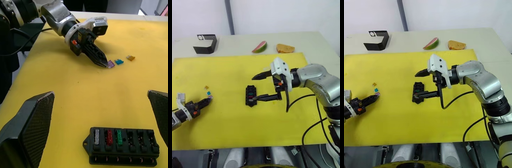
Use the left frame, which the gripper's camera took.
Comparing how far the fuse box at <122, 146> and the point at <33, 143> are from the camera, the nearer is the point at <33, 143>.
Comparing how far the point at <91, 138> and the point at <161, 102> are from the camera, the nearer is the point at <161, 102>.
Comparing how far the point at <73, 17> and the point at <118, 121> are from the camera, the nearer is the point at <118, 121>.
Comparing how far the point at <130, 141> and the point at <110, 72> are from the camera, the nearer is the point at <130, 141>.
